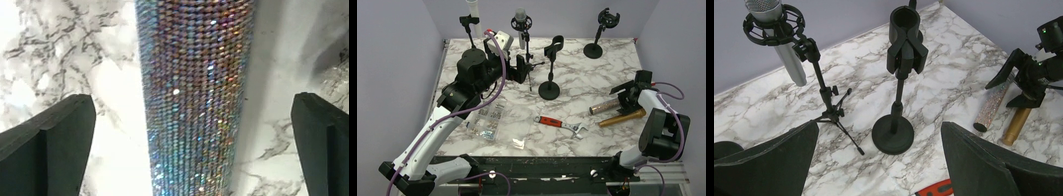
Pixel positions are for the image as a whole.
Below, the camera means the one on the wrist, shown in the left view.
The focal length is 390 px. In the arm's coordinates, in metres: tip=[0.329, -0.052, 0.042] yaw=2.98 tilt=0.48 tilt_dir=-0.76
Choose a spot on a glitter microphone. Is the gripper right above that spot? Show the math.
Glitter microphone: at (197, 59)
Where the gripper would land: (193, 102)
Gap right in the image ~ 0.009 m
Gap up in the image ~ 0.032 m
Image right, in the arm's axes = (cos(yaw), sin(yaw)) = (cos(2.98), sin(2.98)) = (-0.987, 0.161)
Image up, in the arm's axes = (-sin(yaw), cos(yaw)) = (-0.161, -0.987)
Move = gap right * image right + gap up * image up = 0.009 * (-0.987, 0.161) + 0.032 * (-0.161, -0.987) = (-0.014, -0.030) m
New position = tip + move = (0.329, -0.052) + (-0.014, -0.030) = (0.315, -0.082) m
Length of the move = sqrt((-0.014)**2 + (-0.030)**2) = 0.033 m
Lined up (within 0.02 m)? 0.033 >= 0.02, so no
